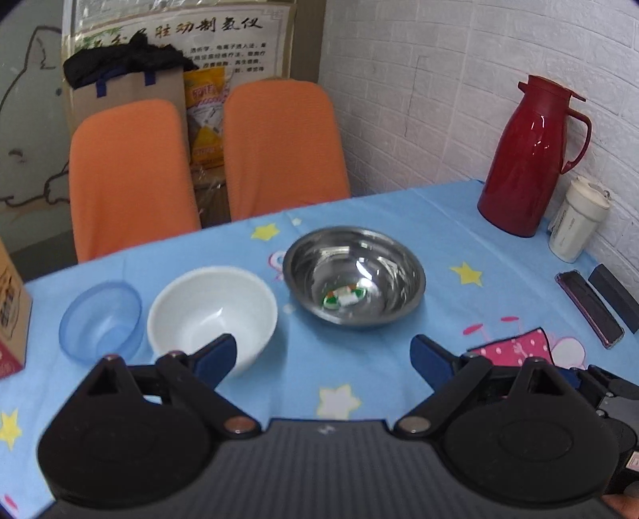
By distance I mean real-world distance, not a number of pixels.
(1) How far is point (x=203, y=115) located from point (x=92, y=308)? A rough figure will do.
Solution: 93cm
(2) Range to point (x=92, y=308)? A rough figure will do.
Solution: 24cm
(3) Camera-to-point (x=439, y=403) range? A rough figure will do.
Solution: 7cm
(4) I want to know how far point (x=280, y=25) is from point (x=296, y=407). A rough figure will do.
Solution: 130cm
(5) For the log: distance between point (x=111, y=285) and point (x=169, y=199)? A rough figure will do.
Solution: 49cm
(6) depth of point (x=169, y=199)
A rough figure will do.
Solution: 67cm
